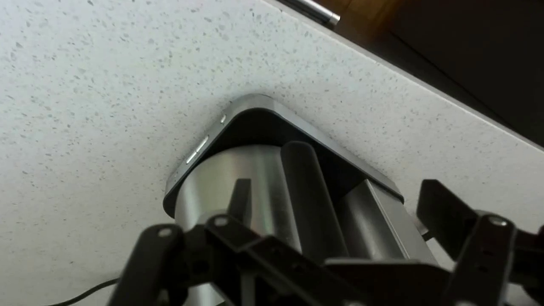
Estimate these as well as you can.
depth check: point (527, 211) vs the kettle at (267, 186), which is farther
point (527, 211)
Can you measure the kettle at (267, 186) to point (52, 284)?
about 39.9 cm
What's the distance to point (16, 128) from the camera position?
about 28.9 cm
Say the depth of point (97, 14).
about 23.9 cm
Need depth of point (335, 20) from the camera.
about 34.7 cm
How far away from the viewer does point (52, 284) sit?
about 44.8 cm
